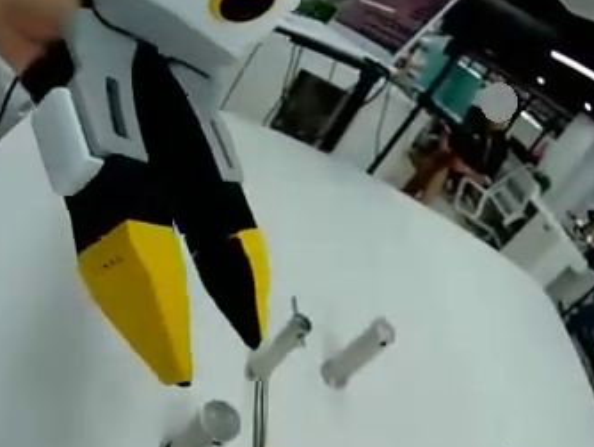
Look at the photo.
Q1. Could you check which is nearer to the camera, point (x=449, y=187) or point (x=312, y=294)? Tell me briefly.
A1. Point (x=312, y=294).

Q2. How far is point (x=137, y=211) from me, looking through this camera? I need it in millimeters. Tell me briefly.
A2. Estimated at 99 mm.

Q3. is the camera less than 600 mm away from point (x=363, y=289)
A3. yep

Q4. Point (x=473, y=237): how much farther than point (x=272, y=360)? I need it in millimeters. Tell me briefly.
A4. 547 mm more distance.

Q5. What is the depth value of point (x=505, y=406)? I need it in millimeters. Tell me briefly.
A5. Point (x=505, y=406) sits about 379 mm away.

